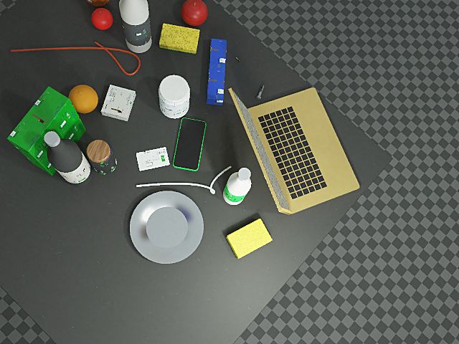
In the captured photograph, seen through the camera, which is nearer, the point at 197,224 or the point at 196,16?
the point at 197,224

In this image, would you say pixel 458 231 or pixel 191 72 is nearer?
pixel 191 72

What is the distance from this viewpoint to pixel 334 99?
7.729 ft

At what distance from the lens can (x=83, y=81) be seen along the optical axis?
1.39 meters

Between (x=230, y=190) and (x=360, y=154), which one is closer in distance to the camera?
(x=230, y=190)

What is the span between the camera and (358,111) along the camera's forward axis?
92.63 inches

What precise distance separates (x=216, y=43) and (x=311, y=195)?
0.53 m

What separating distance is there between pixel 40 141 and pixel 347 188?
0.84 meters

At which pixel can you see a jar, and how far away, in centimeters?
(174, 96), 127.6 centimeters

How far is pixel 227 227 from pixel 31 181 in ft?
1.81

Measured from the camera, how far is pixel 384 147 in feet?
7.60

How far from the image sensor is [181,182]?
1.34m

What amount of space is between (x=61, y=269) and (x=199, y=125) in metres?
0.54

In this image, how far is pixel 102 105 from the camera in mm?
1347

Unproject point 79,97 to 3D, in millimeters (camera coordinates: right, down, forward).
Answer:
(-411, -203, 1299)

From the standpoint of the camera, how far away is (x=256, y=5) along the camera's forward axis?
8.040 feet

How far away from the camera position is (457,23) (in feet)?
8.37

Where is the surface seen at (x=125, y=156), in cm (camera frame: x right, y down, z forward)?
(-29.3, -4.4, 134.4)
